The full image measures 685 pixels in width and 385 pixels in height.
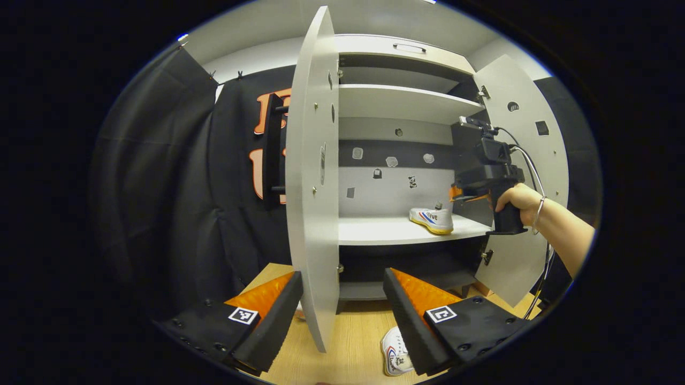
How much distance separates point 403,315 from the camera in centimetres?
7.5

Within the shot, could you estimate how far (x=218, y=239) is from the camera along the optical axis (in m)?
0.70

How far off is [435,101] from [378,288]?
2.169ft

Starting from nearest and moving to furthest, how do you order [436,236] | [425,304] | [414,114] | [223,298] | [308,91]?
[425,304] → [308,91] → [436,236] → [414,114] → [223,298]

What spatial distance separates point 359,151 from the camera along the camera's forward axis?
0.58 metres

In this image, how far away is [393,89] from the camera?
1.209 ft

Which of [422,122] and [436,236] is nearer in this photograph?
[436,236]

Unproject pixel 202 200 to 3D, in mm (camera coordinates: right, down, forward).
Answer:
(-682, 33, 632)

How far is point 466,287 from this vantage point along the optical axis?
38.7cm

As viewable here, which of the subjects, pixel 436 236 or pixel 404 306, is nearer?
pixel 404 306

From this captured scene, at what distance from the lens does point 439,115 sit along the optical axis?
49.1 centimetres

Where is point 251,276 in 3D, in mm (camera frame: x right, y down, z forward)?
(-532, 548, 792)

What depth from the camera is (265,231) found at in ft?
2.46

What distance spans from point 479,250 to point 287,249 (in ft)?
2.63

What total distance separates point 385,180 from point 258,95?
797 mm

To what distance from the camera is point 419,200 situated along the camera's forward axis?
1.948 feet

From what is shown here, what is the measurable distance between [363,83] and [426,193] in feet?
1.88

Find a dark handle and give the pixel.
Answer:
(272, 149)
